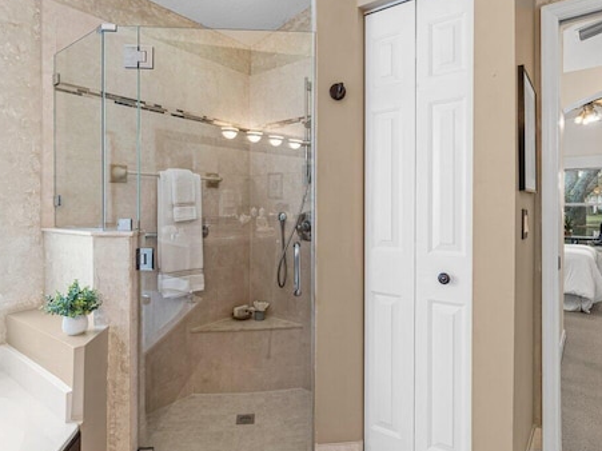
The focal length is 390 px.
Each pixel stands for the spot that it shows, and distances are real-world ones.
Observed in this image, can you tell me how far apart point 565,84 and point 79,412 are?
4340 mm

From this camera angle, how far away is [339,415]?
74.0 inches

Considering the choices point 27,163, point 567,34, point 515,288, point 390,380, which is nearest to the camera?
point 515,288

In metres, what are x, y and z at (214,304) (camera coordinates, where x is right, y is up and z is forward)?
(-0.48, -0.44, 2.18)

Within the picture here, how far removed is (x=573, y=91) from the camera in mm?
3414

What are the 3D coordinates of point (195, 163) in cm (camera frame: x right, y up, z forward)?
(-57, 34, 210)

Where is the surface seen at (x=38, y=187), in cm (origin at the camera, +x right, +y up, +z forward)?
(-151, 22, 224)

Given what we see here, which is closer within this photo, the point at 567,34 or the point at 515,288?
the point at 515,288

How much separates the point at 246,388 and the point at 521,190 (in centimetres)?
169

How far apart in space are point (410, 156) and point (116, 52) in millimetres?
1647

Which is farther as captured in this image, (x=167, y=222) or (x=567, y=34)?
(x=567, y=34)

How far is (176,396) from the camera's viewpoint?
211 centimetres

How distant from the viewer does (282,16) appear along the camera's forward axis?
2.87m

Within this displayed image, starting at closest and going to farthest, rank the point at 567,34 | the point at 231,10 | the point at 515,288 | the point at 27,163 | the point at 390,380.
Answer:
the point at 515,288 < the point at 390,380 < the point at 27,163 < the point at 231,10 < the point at 567,34

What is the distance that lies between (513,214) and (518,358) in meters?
0.61

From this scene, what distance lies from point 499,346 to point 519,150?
79cm

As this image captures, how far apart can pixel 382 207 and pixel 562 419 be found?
1.89 meters

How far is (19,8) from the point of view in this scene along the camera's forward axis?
2.15 m

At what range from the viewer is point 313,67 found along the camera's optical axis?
192cm

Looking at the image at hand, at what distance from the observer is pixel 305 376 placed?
201 cm

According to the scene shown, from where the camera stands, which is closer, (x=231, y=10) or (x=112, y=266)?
(x=112, y=266)

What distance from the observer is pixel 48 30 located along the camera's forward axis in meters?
2.24

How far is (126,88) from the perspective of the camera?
210cm
